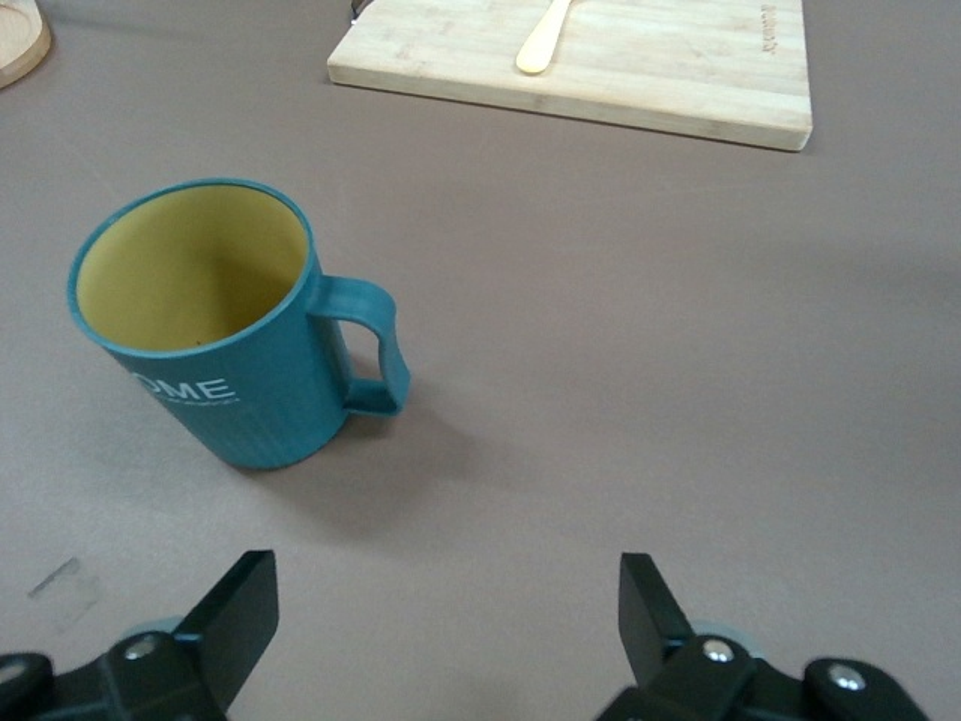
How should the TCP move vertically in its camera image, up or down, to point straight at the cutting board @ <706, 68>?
up

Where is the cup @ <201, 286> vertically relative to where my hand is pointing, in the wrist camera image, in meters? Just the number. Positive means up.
+0.089

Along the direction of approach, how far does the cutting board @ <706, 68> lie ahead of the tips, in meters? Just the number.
0.260

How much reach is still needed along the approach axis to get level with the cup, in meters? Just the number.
0.098

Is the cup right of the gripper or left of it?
left

